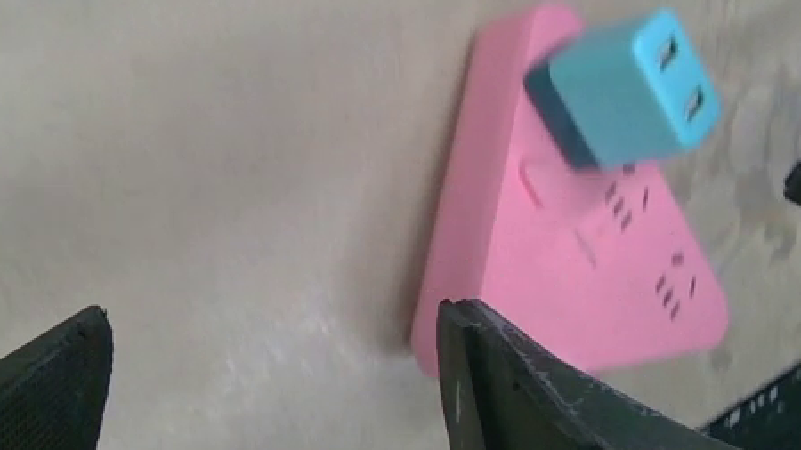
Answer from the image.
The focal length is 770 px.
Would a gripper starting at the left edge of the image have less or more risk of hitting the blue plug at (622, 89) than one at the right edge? Less.
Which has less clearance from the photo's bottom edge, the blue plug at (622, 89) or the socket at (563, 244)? The socket.
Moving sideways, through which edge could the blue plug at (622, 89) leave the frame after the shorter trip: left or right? Right.
